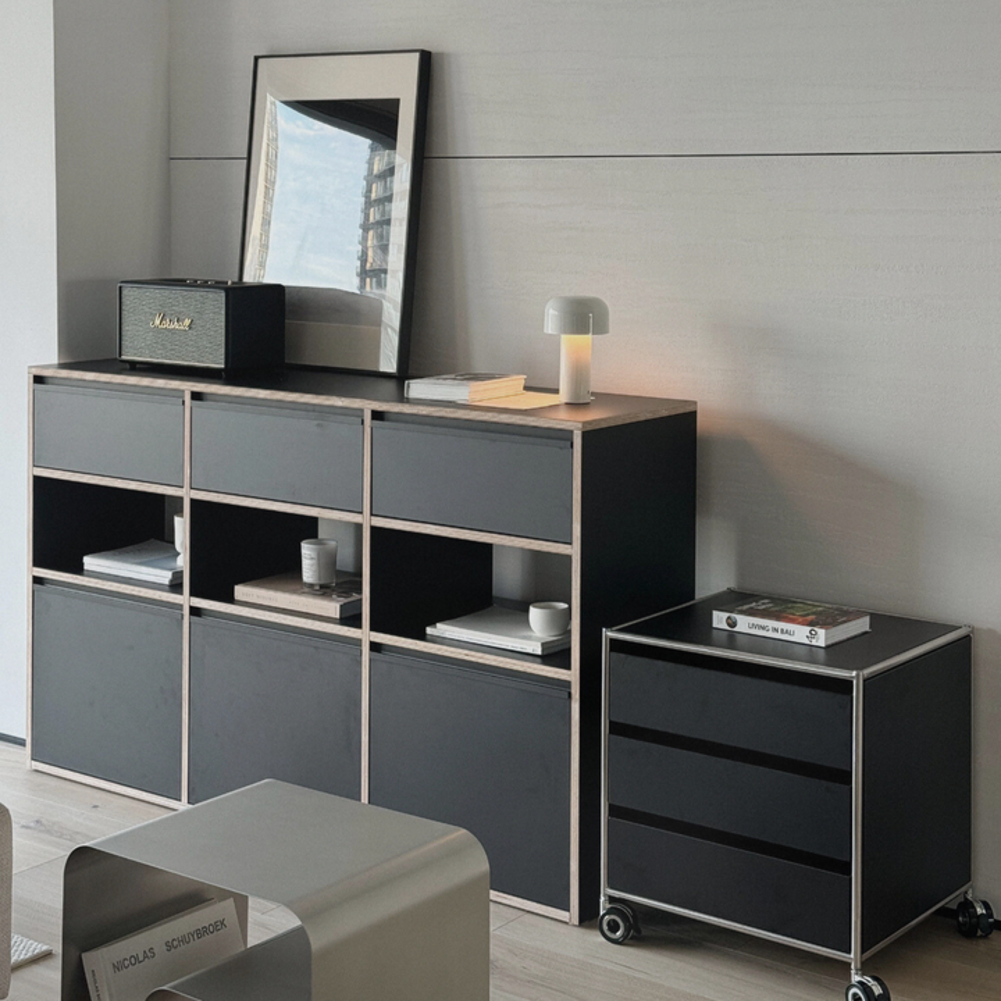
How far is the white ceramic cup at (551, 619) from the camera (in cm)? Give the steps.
Endpoints: (528, 619), (570, 619)
Real span ≈ 8.7 cm
Span in pixels = 570 − 528 = 42 px
Focal length ≈ 1510 px
Distance from the camera = focal length × real span ÷ span in pixels = 1510 × 8.7 ÷ 42 = 312.8 cm
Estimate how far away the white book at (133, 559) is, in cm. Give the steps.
Endpoints: (83, 557), (182, 572)
Real span ≈ 25.4 cm
Span in pixels = √((182 − 83)² + (572 − 557)²) = 100 px
Distance from the camera = focal length × real span ÷ span in pixels = 1510 × 25.4 ÷ 100 = 383.5 cm
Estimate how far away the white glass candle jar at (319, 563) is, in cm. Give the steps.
Endpoints: (319, 538), (319, 588)
Real span ≈ 11.9 cm
Span in pixels = 588 − 538 = 50 px
Distance from the camera = focal length × real span ÷ span in pixels = 1510 × 11.9 ÷ 50 = 359.4 cm
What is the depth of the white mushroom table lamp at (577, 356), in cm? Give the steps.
Endpoints: (576, 295), (576, 404)
Real span ≈ 22.7 cm
Span in pixels = 404 − 295 = 109 px
Distance from the camera = focal length × real span ÷ span in pixels = 1510 × 22.7 ÷ 109 = 314.5 cm
